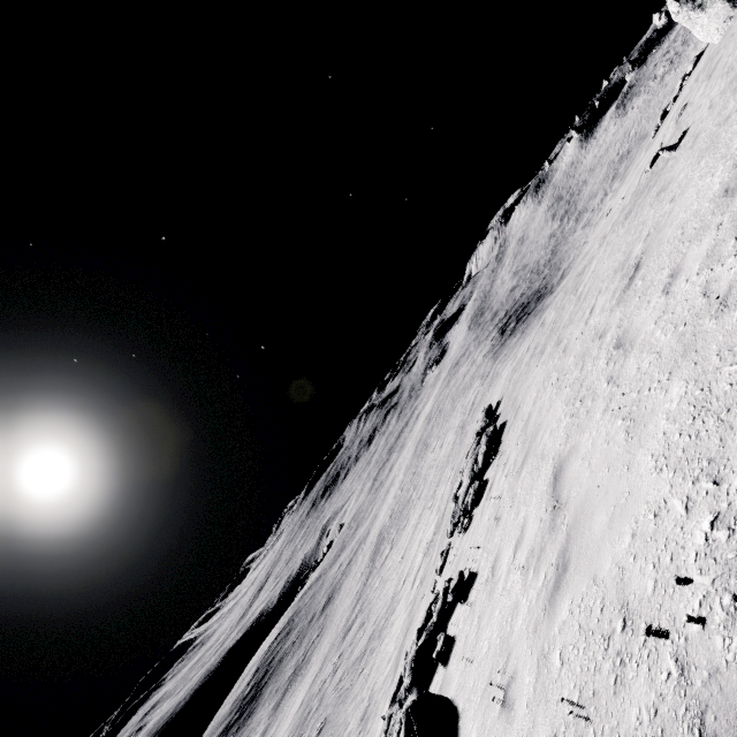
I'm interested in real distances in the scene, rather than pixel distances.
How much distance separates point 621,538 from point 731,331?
6.10 feet

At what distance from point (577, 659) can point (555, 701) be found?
383 mm

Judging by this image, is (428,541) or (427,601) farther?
(428,541)

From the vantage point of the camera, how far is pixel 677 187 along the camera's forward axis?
23.8 feet

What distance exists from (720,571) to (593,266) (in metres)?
13.5

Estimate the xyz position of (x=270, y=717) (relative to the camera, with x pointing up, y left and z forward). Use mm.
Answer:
(-36959, 10412, 38969)

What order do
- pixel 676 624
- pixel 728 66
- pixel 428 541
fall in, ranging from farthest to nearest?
pixel 428 541 > pixel 728 66 > pixel 676 624

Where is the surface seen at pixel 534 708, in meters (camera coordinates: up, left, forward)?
(-2.82, -1.38, 3.06)

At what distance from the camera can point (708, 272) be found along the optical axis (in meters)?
3.89

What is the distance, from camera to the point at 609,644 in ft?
8.14

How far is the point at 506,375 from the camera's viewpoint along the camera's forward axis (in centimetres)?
2070

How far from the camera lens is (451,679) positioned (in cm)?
584

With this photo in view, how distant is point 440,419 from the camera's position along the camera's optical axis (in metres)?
44.0

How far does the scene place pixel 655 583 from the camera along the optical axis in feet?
7.57

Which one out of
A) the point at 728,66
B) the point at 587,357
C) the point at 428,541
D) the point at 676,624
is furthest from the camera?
the point at 428,541

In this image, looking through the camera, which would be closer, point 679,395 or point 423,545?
point 679,395

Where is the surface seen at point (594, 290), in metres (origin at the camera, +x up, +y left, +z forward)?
(2.11, -6.14, 10.00)

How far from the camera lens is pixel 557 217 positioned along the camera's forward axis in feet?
242

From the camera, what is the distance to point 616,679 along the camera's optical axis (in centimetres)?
227

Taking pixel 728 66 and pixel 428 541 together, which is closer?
pixel 728 66

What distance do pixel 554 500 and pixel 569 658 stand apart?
2.28 metres

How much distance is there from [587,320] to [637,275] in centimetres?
222

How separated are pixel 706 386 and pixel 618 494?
44.7 inches
